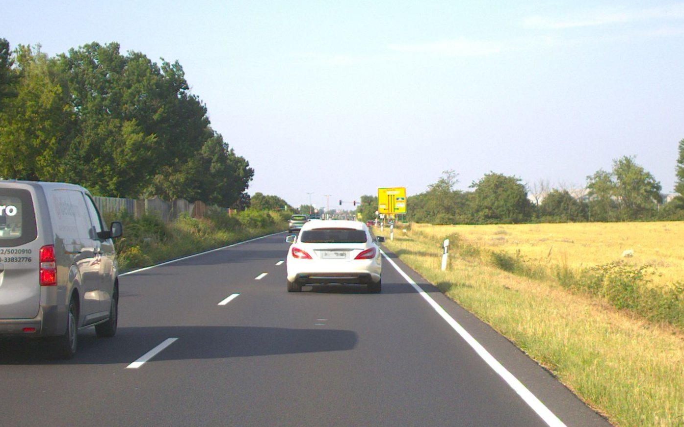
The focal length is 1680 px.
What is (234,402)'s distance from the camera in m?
13.8

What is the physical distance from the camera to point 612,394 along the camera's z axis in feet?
44.6

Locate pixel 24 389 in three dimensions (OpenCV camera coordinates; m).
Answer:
(-2.79, 1.54, 14.76)

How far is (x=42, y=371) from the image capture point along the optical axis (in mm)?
16286

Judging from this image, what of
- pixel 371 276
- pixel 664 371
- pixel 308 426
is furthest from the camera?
pixel 371 276

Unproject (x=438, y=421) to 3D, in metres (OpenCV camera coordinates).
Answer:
(0.72, 1.55, 12.58)

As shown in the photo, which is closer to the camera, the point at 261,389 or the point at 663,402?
the point at 663,402

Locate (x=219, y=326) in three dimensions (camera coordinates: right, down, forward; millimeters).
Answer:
(-1697, 1552, 23202)

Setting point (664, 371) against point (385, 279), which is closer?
point (664, 371)

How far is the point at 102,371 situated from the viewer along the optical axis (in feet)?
53.9

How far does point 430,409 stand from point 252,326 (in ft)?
33.0

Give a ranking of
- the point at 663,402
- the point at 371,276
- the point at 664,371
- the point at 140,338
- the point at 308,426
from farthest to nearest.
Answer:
the point at 371,276
the point at 140,338
the point at 664,371
the point at 663,402
the point at 308,426

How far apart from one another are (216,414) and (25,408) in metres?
1.59

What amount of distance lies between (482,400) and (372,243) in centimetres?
1773

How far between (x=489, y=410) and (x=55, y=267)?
15.9ft

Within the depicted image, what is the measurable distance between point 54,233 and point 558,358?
5.35 meters

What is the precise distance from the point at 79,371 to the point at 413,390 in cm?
369

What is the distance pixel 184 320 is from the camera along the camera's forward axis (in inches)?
957

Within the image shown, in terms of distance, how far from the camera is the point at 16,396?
1414 cm

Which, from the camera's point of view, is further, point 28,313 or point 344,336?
point 344,336

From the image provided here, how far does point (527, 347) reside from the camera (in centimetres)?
1965

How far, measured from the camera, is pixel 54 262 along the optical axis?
16.1 metres

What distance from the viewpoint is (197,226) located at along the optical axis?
7069cm
